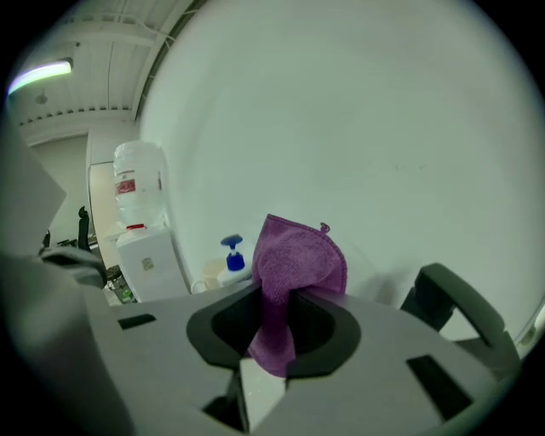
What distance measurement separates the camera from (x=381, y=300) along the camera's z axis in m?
0.133

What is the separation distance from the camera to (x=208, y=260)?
0.387 meters

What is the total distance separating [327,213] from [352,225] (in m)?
0.035

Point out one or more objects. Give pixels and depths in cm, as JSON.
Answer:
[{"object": "cloth", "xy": [295, 265], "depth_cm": 9.1}]

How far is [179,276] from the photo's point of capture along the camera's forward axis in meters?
0.635

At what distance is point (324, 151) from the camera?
0.142 meters

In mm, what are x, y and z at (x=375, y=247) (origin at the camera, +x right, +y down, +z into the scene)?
(125, 37, 132)

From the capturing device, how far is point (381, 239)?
0.127 m

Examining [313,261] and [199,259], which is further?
[199,259]

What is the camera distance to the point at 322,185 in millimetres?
154

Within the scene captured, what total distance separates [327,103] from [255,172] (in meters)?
0.143

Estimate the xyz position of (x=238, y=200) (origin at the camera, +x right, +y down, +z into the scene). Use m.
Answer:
(-0.068, -0.032, 0.242)

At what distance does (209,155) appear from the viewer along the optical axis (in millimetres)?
266

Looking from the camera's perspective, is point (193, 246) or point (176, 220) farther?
point (176, 220)

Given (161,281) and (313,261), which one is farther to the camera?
(161,281)

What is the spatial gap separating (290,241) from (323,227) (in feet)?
0.262

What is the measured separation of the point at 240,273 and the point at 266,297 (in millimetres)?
131

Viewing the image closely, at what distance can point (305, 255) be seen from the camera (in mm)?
94
